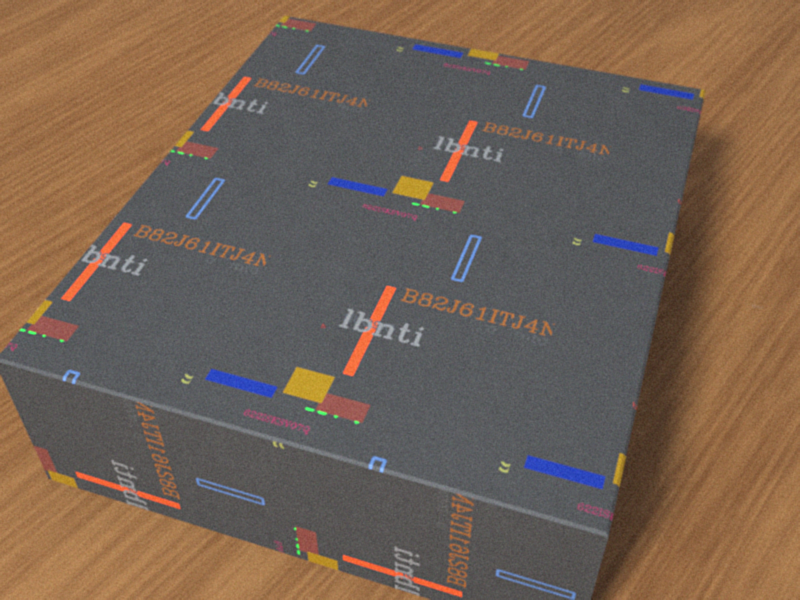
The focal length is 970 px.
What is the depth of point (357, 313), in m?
0.278
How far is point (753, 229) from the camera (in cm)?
39.2
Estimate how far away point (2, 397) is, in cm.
33.2
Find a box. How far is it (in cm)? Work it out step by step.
Position in the image: (377, 313)
Edge pixels: (94, 241), (646, 361)
Size in the image = sqrt((646 - 94)**2 + (361 - 241)**2) = 565 px
Actual size ~ 17.0 cm
Distance = focal length * actual size / size in the image = 970 * 17.0 / 565 = 29.2 cm
